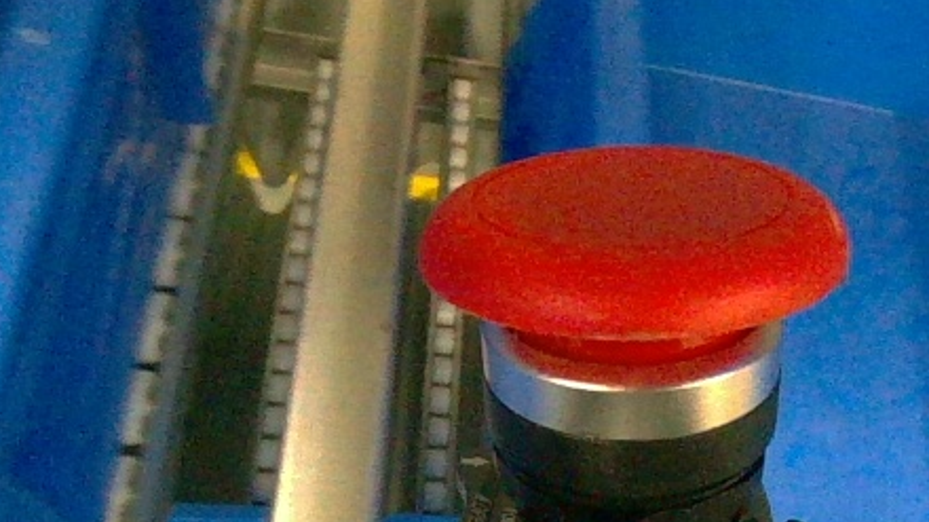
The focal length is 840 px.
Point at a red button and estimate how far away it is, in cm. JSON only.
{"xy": [617, 254], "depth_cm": 6.9}
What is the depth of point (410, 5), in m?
0.411
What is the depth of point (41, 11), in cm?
18.4
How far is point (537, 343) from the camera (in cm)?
7.5
